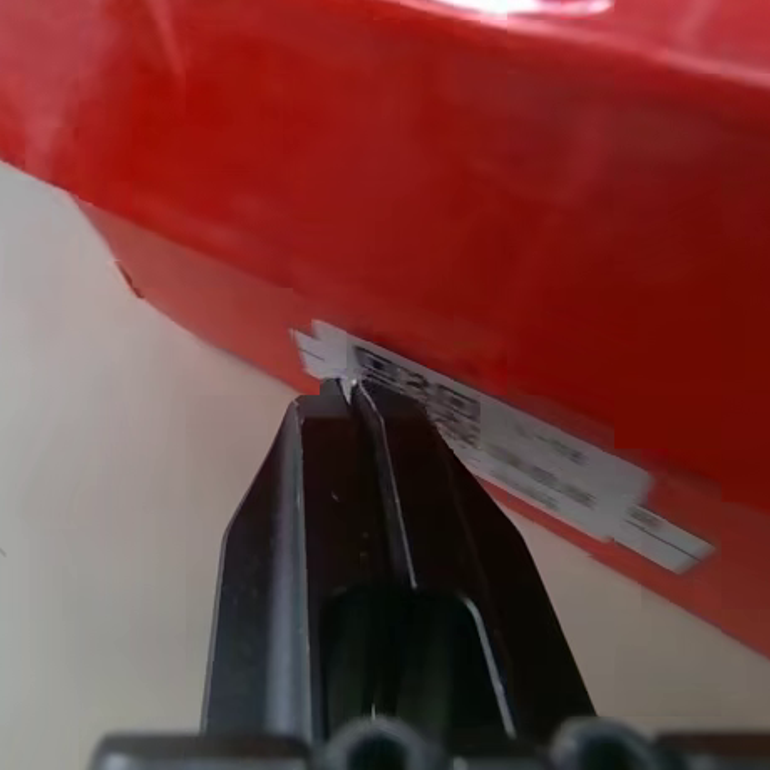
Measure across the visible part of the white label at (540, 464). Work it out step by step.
Physical size: about 6.5 cm
Edges: (297, 343), (710, 549)
Size in the image = sqrt((710 - 297)^2 + (549 - 343)^2) = 462 px
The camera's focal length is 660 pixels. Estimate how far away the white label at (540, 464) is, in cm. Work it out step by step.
Depth = focal length * physical size / size in the image = 660 * 6.5 / 462 = 9.3 cm
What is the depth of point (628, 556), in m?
0.103
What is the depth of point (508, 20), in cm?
6.1
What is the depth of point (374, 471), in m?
0.077
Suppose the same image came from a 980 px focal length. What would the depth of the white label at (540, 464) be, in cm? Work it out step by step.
Depth = focal length * physical size / size in the image = 980 * 6.5 / 462 = 13.8 cm
